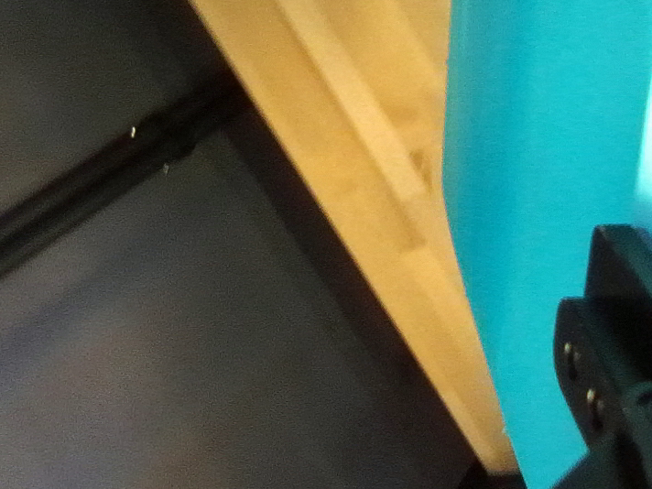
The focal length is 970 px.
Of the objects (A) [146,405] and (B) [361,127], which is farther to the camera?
(A) [146,405]

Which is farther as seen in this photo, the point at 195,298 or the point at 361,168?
the point at 195,298

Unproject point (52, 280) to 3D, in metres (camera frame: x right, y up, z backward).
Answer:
(-0.218, -0.029, -0.764)

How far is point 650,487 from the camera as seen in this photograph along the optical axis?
3.23 inches

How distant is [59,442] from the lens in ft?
2.419

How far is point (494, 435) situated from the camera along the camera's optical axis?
2.637 ft

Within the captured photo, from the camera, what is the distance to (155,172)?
0.833 metres

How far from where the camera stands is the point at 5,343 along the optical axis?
28.74 inches

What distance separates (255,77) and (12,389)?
0.300m

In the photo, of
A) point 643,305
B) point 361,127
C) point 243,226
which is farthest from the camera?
point 243,226

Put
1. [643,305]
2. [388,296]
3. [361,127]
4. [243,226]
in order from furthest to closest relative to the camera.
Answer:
[243,226], [388,296], [361,127], [643,305]

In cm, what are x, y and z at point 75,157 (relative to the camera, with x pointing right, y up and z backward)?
(-20.9, 7.2, -79.7)

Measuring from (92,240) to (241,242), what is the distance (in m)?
0.141

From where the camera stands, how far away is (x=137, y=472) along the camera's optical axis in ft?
2.521

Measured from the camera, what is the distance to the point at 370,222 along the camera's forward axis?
751 mm

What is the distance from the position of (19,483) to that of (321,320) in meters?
0.310

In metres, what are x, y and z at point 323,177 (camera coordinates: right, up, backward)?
(-0.002, 0.052, -0.751)

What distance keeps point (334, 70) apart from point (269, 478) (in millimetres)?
361

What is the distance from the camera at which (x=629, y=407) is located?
0.115 metres

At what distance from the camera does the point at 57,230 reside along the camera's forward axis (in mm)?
766

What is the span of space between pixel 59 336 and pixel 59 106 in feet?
0.635

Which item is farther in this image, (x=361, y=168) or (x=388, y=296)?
(x=388, y=296)

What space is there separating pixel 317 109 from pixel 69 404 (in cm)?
29.8
